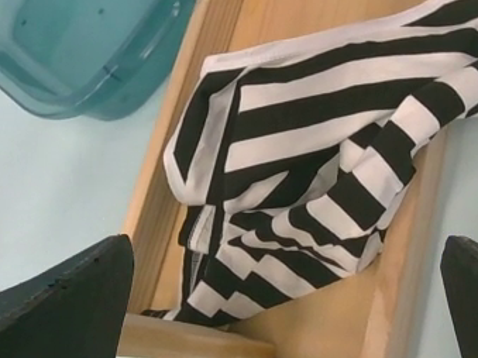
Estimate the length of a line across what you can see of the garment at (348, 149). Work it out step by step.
True size ≈ 15.4 cm
Edge pixels: (313, 34), (379, 250)
Size in pixels = sqrt((379 - 313)^2 + (250 - 34)^2) = 226 px
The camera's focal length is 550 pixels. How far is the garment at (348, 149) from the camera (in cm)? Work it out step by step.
Distance = focal length * true size / size in pixels = 550 * 15.4 / 226 = 37.5 cm
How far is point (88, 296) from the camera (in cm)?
11.7
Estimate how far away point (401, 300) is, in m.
0.349
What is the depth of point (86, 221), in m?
0.543
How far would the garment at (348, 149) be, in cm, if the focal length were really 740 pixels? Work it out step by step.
Distance = focal length * true size / size in pixels = 740 * 15.4 / 226 = 50.4 cm
